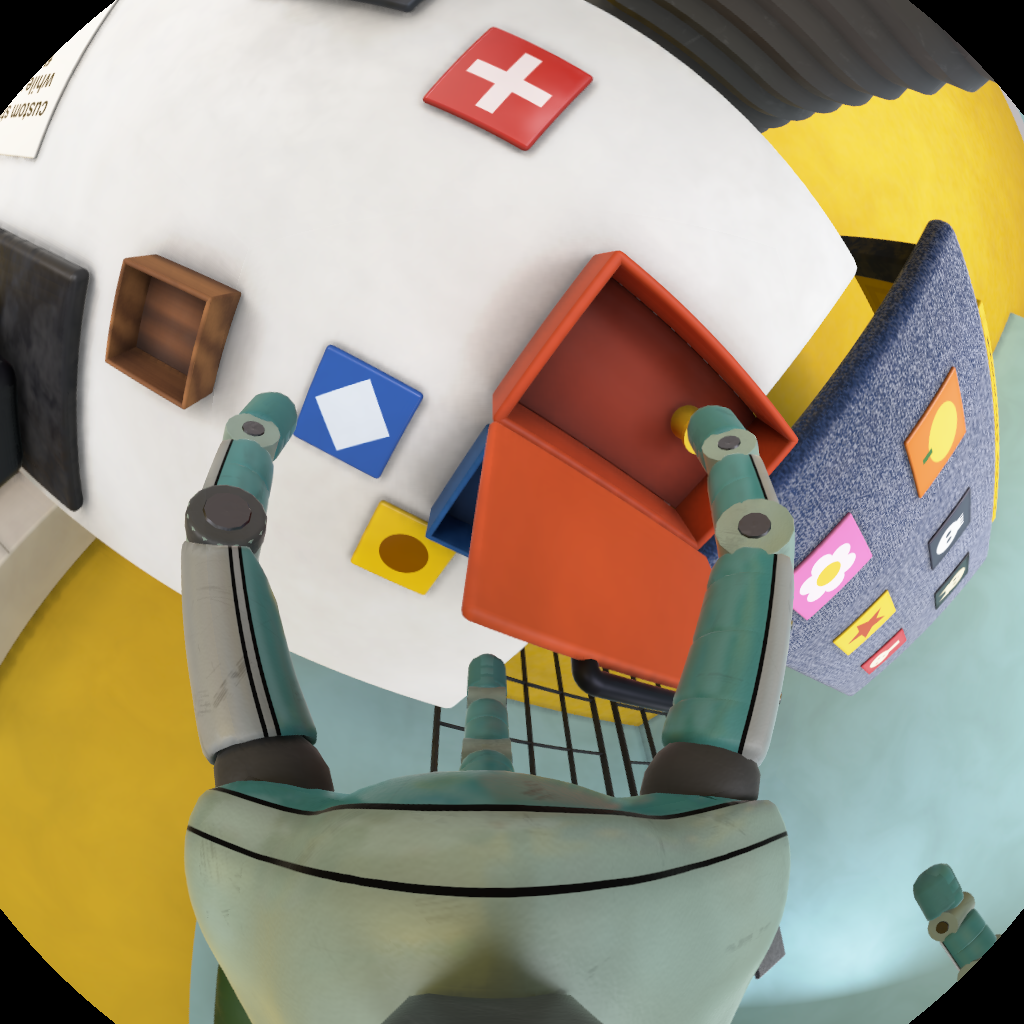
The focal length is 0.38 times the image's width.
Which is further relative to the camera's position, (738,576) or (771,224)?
(771,224)

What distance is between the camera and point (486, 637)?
0.47m

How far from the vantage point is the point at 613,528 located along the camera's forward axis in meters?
0.24

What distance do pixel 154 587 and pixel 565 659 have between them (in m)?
1.90

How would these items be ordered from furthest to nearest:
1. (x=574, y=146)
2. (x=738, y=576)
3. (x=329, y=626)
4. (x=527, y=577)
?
(x=329, y=626)
(x=574, y=146)
(x=527, y=577)
(x=738, y=576)

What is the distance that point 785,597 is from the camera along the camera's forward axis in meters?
0.06

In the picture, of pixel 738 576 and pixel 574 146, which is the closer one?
pixel 738 576

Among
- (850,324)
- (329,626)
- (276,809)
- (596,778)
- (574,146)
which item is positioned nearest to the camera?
(276,809)

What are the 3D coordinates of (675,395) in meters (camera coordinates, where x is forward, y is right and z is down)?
(0.301, 0.138, -0.099)

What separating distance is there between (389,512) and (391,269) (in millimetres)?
210

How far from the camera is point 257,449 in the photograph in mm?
82

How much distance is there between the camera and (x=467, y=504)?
0.35 metres

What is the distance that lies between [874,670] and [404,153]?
1.52 meters

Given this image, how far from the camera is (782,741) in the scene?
4.655ft

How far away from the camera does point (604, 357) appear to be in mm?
282

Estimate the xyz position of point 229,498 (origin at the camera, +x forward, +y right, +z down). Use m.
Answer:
(0.065, -0.057, -0.003)

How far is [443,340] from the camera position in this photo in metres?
0.27

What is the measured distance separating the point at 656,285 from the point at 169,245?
1.314 feet

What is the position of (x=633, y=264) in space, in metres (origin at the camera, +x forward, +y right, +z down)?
(0.195, 0.073, -0.149)

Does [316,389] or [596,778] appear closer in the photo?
[316,389]

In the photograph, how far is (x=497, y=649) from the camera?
0.48m

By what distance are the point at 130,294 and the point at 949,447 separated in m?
1.04

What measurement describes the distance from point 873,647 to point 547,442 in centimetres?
106.8
